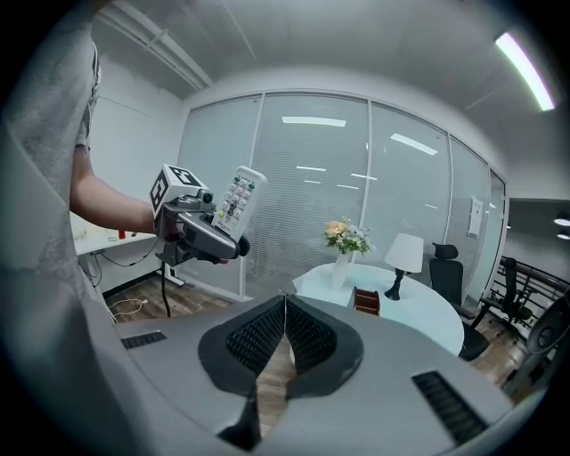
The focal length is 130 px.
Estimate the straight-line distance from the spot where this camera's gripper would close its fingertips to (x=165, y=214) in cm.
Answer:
19.1

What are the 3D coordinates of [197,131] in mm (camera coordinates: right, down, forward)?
(-1121, -1241, 1310)

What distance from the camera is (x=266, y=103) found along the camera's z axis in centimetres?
113.0

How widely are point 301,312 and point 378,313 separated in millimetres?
505

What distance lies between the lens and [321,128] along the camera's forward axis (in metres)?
1.083

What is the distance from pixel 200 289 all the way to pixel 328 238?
1724mm

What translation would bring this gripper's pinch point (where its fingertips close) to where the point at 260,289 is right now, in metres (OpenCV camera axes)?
(-0.267, 0.624, 1.290)

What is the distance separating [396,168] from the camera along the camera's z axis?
38.90 inches

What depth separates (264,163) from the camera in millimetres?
1223

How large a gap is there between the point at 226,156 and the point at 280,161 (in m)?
0.610

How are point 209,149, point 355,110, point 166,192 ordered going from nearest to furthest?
point 166,192
point 355,110
point 209,149

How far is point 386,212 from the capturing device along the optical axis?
1.062 metres

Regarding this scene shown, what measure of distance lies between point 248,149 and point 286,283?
1437 mm

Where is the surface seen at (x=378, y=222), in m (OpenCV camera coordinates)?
(0.859, -0.059, 1.090)

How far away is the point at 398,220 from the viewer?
1042 mm

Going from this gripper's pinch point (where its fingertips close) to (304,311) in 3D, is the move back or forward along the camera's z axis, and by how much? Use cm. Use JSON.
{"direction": "back", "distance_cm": 1.9}

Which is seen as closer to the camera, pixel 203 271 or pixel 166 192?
pixel 166 192

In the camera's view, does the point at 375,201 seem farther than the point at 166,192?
Yes

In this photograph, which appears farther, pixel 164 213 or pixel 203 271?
pixel 203 271

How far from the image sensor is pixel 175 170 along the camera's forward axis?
0.584 ft

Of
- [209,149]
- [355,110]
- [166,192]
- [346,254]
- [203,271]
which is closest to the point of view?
[166,192]

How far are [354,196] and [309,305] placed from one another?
123.5 centimetres

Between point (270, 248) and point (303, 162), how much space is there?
88.6 cm

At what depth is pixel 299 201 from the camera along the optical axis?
3.990 ft

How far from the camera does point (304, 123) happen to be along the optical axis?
1.104 meters

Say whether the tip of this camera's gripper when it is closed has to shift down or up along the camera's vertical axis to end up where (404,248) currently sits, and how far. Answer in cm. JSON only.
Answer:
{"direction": "down", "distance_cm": 5.0}

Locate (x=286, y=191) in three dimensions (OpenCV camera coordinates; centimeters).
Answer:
(1.0, -34.3, 122.7)
